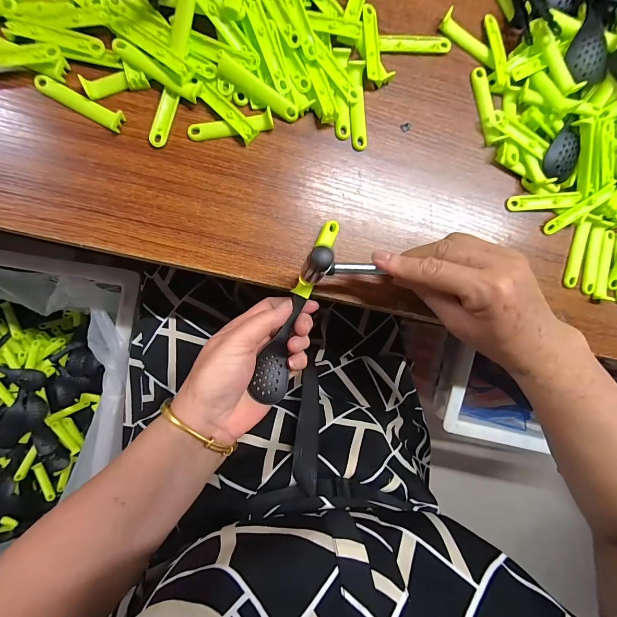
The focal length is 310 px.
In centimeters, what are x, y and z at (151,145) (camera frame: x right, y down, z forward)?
(-13.9, -14.4, 27.4)

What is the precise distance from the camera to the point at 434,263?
236 millimetres

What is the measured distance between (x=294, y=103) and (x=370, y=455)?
36.5cm

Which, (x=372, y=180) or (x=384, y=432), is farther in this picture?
(x=384, y=432)

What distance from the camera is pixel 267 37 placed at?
0.270 meters

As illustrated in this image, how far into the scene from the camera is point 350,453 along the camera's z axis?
1.077ft

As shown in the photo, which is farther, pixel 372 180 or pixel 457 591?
pixel 372 180

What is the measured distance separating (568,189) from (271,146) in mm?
315

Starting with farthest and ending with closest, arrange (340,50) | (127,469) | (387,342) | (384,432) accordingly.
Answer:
(387,342), (384,432), (340,50), (127,469)

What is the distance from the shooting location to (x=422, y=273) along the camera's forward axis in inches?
9.34

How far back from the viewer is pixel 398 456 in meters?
0.370

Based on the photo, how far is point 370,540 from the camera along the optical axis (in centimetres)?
20.2

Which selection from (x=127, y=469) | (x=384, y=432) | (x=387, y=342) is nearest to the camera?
(x=127, y=469)

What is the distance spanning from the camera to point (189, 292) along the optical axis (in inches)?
16.46

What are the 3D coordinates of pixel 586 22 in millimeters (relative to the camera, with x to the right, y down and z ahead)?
(268, -275, 297)

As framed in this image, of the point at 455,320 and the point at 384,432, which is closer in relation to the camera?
the point at 455,320

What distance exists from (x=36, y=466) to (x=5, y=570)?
1.850 ft

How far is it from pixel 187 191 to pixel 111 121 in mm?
81

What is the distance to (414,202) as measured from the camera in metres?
0.307

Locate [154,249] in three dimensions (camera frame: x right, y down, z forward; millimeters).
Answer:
(-139, -53, 278)

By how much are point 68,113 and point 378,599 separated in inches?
16.72

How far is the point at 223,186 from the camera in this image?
0.929 ft

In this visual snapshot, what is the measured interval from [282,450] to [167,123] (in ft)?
1.079
